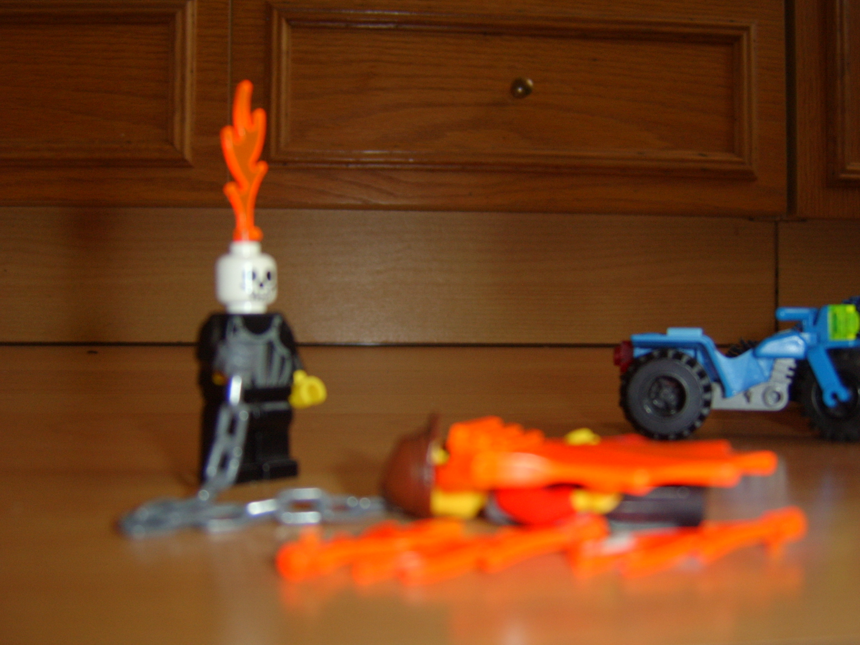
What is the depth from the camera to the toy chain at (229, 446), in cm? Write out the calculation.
Opposite edges: (129, 512), (383, 512)
Physical span parallel to the image plane: about 3.6 cm
Apparent span = 383 - 129 = 254 px
Focal length: about 770 px
Distance from the camera = focal length * physical span / apparent span = 770 * 3.6 / 254 = 10.9 cm
